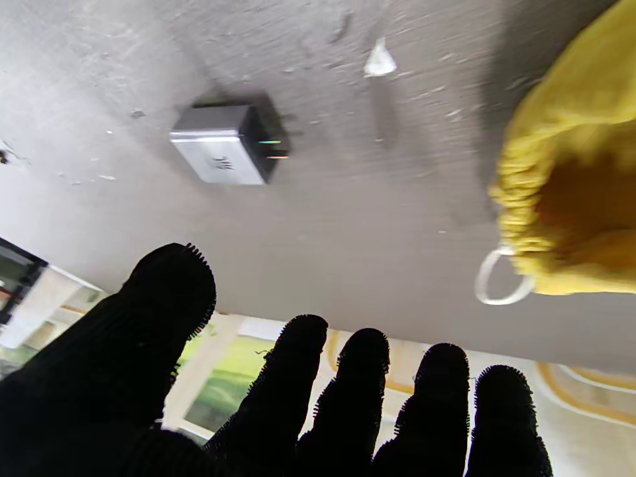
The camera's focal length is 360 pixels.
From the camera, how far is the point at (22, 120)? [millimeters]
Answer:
332 mm.
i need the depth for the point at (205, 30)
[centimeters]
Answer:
19.1 cm.
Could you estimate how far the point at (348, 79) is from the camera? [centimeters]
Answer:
18.8 cm.
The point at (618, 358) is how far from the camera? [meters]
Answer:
0.367 m.
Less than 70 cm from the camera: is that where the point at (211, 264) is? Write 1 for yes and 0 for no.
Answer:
1
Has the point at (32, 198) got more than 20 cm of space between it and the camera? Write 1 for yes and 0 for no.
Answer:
1
